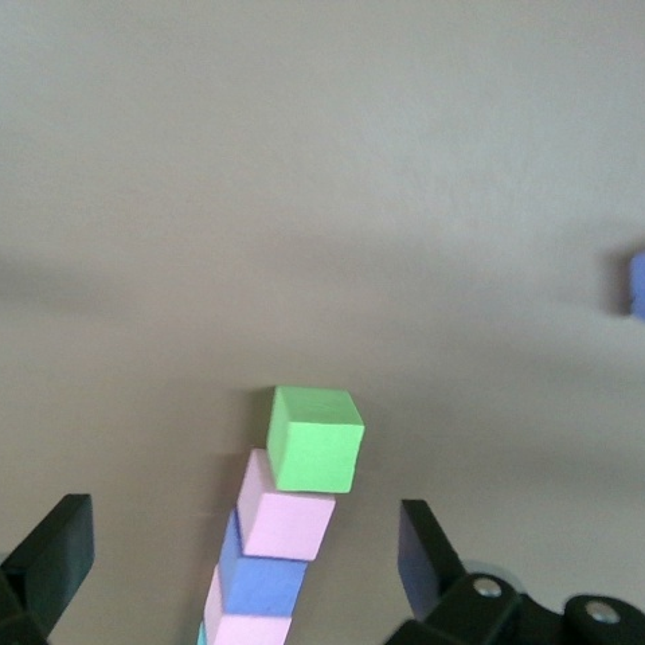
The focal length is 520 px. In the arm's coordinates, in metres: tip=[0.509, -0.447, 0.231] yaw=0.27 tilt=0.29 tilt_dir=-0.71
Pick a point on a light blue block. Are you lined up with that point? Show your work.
Light blue block: at (258, 585)
Spot straight below the gripper: (211, 308)
Offset right in the image ≈ 0.021 m
Offset up in the image ≈ -0.215 m
Image right, in the arm's axes = (cos(yaw), sin(yaw)) = (cos(0.27), sin(0.27)) = (0.964, 0.267)
Image up, in the arm's axes = (-sin(yaw), cos(yaw)) = (-0.267, 0.964)
Move = offset right × image right + offset up × image up = 0.021 × (0.964, 0.267) + (-0.215) × (-0.267, 0.964) = (0.078, -0.202) m
New position = tip + move = (0.509, -0.447) + (0.078, -0.202) = (0.587, -0.649) m
Distance to move = √(0.078² + (-0.202)²) = 0.217 m
Lined up (within 0.02 m)? 0.217 ≥ 0.02, so no
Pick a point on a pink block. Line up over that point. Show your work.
Pink block: at (282, 524)
Spot straight below the gripper: (211, 308)
Offset right in the image ≈ 0.041 m
Offset up in the image ≈ -0.156 m
Image right, in the arm's axes = (cos(yaw), sin(yaw)) = (cos(0.27), sin(0.27)) = (0.964, 0.267)
Image up, in the arm's axes = (-sin(yaw), cos(yaw)) = (-0.267, 0.964)
Move = offset right × image right + offset up × image up = 0.041 × (0.964, 0.267) + (-0.156) × (-0.267, 0.964) = (0.081, -0.139) m
New position = tip + move = (0.509, -0.447) + (0.081, -0.139) = (0.590, -0.586) m
Distance to move = √(0.081² + (-0.139)²) = 0.161 m
Lined up already (within 0.02 m)? 0.161 ≥ 0.02, so no
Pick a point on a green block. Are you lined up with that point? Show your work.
Green block: at (316, 423)
Spot straight below the gripper: (211, 308)
Offset right in the image ≈ 0.067 m
Offset up in the image ≈ -0.073 m
Image right, in the arm's axes = (cos(yaw), sin(yaw)) = (cos(0.27), sin(0.27)) = (0.964, 0.267)
Image up, in the arm's axes = (-sin(yaw), cos(yaw)) = (-0.267, 0.964)
Move = offset right × image right + offset up × image up = 0.067 × (0.964, 0.267) + (-0.073) × (-0.267, 0.964) = (0.084, -0.052) m
New position = tip + move = (0.509, -0.447) + (0.084, -0.052) = (0.593, -0.499) m
Distance to move = √(0.084² + (-0.052)²) = 0.099 m
Lined up (within 0.02 m)? 0.099 ≥ 0.02, so no
